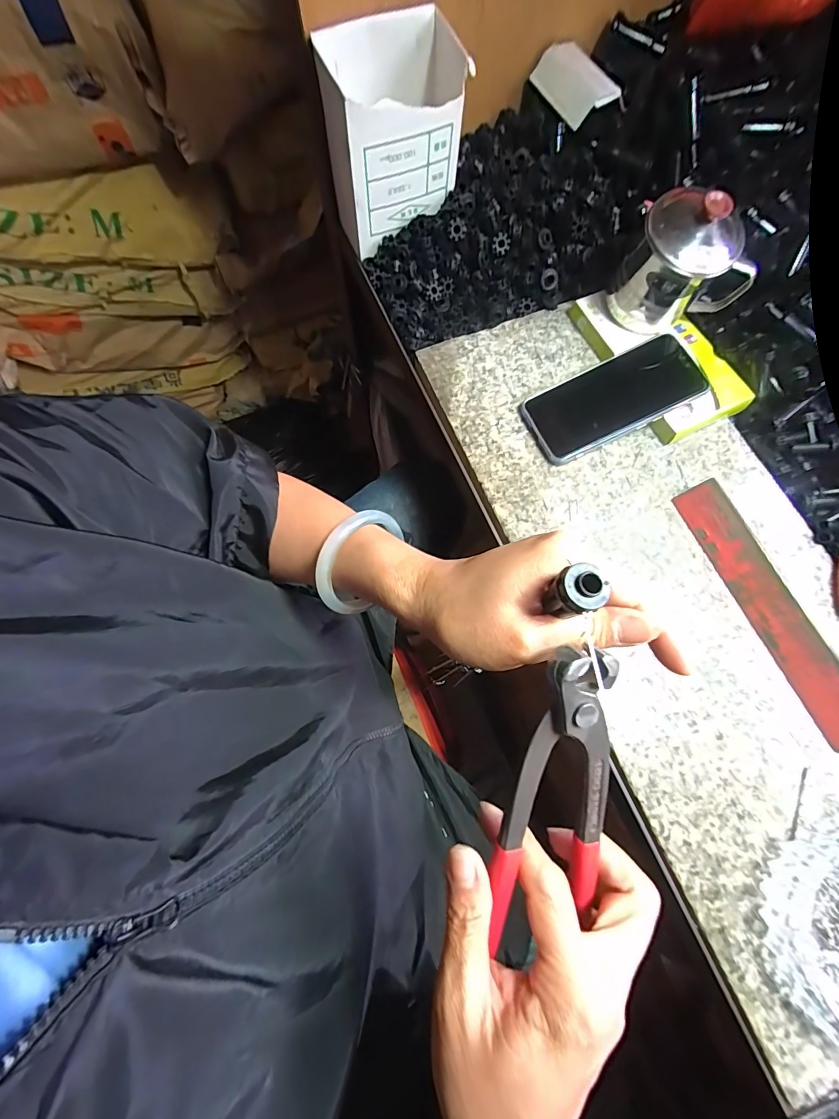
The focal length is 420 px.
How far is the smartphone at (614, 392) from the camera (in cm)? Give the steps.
Opposite edges: (533, 440), (693, 360)
Real size across the view: about 16.8 cm
Size in the image = sqrt((693 - 533)^2 + (440 - 360)^2) = 179 px
Depth = focal length * real size / size in the image = 420 * 16.8 / 179 = 39.4 cm
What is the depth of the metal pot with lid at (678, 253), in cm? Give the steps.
Opposite edges: (716, 189), (644, 338)
Real size across the view: about 15.0 cm
Size in the image = sqrt((716 - 644)^2 + (338 - 189)^2) = 165 px
Depth = focal length * real size / size in the image = 420 * 15.0 / 165 = 38.2 cm
